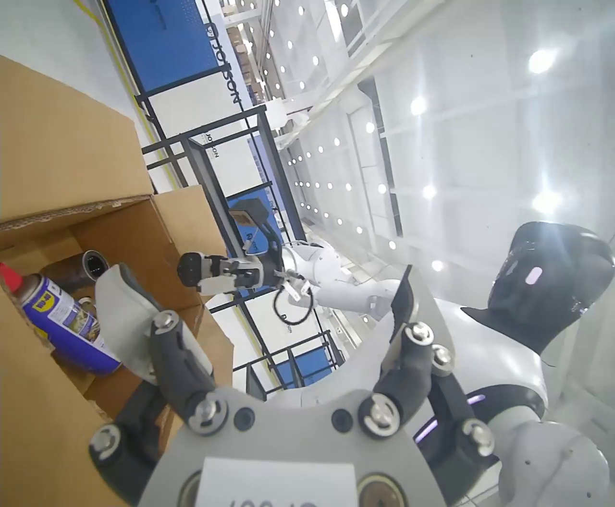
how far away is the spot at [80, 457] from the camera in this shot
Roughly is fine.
0.13 metres
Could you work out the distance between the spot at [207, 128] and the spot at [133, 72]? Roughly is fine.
2.51 metres
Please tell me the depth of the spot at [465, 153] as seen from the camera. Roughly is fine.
4.05 metres
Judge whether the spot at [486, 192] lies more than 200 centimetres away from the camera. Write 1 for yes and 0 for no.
1
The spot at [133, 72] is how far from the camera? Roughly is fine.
2.33 metres
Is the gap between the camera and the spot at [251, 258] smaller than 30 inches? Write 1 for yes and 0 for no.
1
